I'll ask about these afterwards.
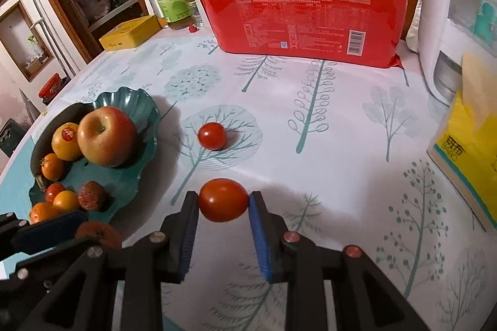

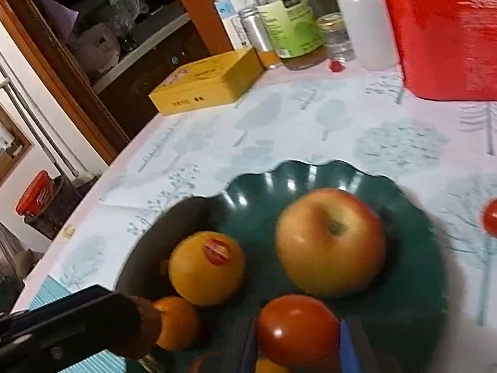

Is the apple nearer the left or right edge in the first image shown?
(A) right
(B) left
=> (B) left
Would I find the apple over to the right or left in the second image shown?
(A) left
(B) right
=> (B) right
